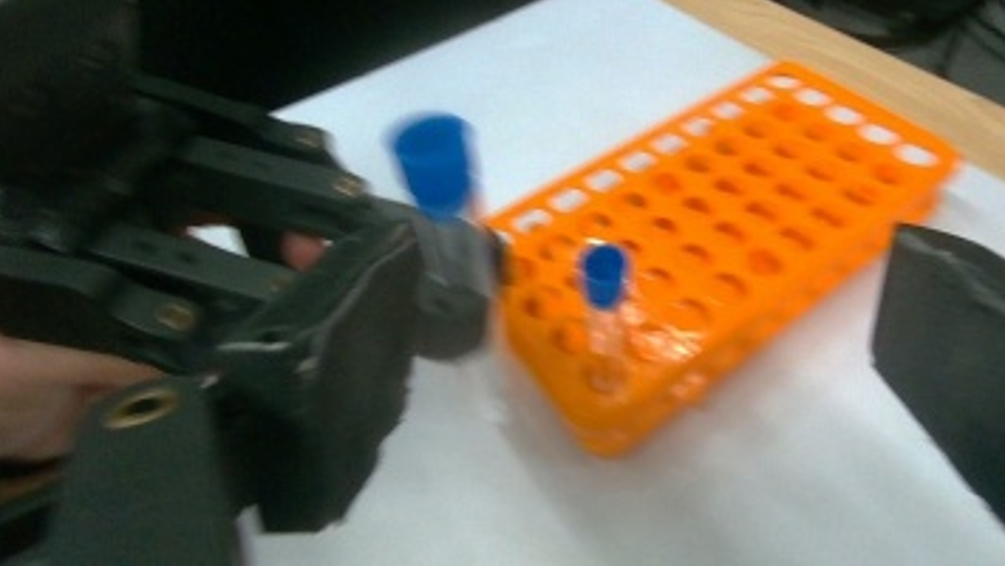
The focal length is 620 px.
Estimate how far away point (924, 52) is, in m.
1.537
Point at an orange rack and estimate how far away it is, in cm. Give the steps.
Location: (754, 196)
Edge pixels: (645, 133), (786, 324)
Span in the image = √((786 − 645)² + (324 − 133)²) = 237 px
Real span ≈ 12.6 cm
Distance = focal length × real span ÷ span in the image = 620 × 12.6 ÷ 237 = 33.0 cm
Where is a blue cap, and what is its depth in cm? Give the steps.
Location: (604, 261)
Edge pixels: (604, 244), (604, 307)
Span in the image = 307 − 244 = 63 px
Real span ≈ 2.0 cm
Distance = focal length × real span ÷ span in the image = 620 × 2.0 ÷ 63 = 19.7 cm
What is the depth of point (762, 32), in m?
0.530
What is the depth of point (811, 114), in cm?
34.4
